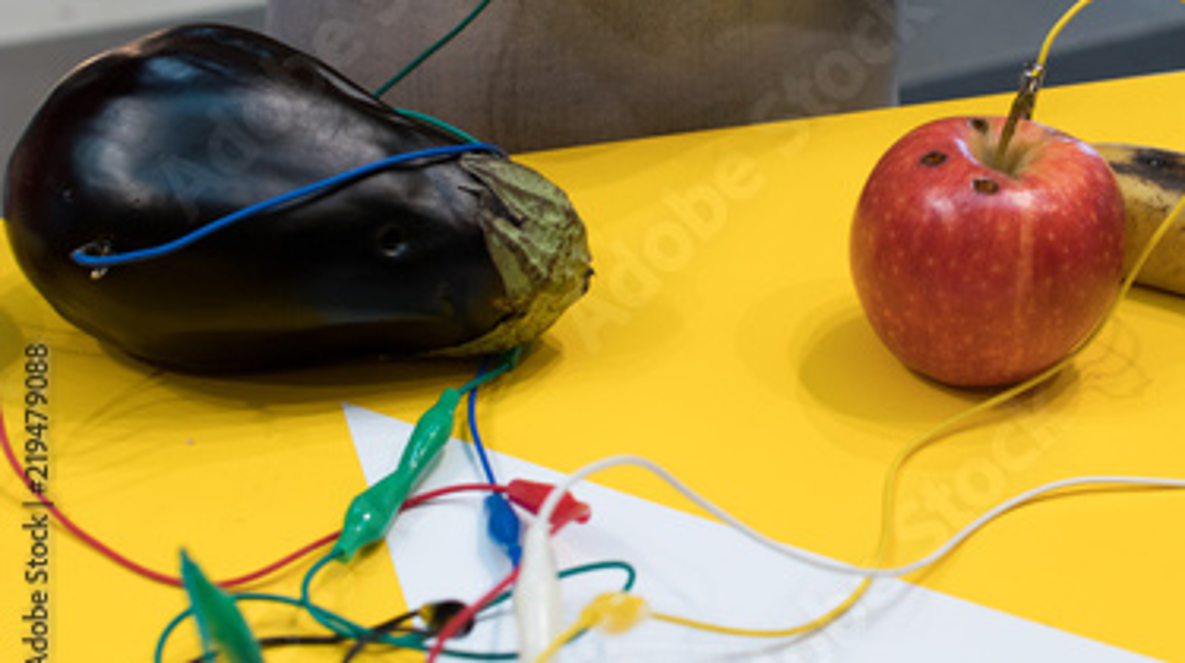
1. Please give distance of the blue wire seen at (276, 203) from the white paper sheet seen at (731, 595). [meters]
Around 0.160 m.
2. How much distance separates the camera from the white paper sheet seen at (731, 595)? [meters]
I'd estimate 0.600 m.
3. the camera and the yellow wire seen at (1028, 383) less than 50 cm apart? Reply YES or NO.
NO
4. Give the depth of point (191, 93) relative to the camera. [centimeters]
Around 64.9 cm.
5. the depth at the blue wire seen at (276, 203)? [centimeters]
64.0 cm from the camera.
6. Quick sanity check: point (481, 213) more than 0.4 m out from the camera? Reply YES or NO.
YES
